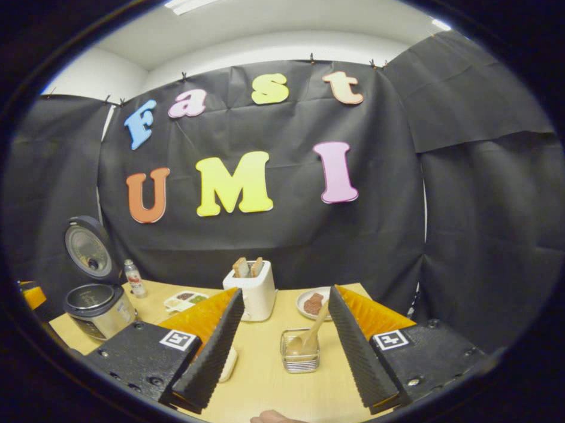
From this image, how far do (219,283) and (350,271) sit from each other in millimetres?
616

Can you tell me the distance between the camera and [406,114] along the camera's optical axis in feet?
2.45

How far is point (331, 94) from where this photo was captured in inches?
31.46

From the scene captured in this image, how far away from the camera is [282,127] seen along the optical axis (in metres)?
0.83

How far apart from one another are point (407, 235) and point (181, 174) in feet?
3.75

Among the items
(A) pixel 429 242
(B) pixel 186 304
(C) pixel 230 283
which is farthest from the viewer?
(A) pixel 429 242

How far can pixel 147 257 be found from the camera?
82.4cm

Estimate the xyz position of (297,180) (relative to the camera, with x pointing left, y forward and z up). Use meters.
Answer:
(-0.064, 0.813, 0.148)

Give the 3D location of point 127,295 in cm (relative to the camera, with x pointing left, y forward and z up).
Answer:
(69.8, 57.7, -42.8)

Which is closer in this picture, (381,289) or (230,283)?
(230,283)

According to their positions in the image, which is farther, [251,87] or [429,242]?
[251,87]

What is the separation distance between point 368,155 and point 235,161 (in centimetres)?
60.9

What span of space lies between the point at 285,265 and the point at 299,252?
0.09 m

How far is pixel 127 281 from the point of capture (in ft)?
2.70

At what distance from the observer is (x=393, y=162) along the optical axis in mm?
776

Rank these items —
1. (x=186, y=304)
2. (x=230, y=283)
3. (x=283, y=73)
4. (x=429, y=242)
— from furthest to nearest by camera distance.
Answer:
(x=283, y=73) → (x=429, y=242) → (x=186, y=304) → (x=230, y=283)

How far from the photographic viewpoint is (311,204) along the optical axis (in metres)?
0.80

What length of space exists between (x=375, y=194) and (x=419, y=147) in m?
0.38

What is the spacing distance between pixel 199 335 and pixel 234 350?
0.42 m

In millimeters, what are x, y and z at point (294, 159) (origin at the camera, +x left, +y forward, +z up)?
(-53, 821, 260)

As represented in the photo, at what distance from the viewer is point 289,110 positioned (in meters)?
0.82

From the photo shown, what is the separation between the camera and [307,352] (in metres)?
0.28

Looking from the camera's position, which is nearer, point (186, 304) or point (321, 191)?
point (186, 304)
